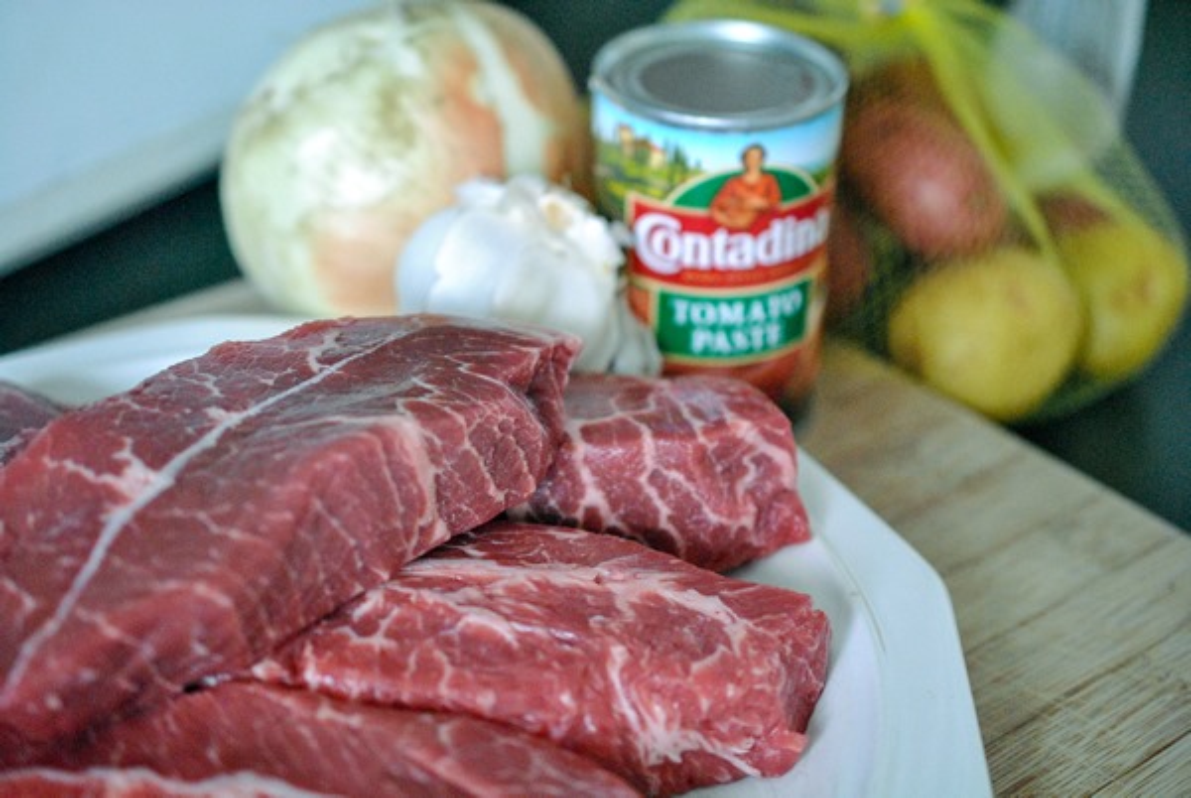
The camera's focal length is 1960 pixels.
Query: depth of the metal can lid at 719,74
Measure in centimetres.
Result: 42.2cm.
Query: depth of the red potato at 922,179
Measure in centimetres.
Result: 45.8cm.
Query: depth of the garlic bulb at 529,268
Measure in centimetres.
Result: 40.7cm.
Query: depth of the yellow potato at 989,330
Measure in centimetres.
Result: 45.1cm.
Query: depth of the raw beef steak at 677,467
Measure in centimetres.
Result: 37.7cm.
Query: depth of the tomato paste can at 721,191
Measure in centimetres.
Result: 40.2cm.
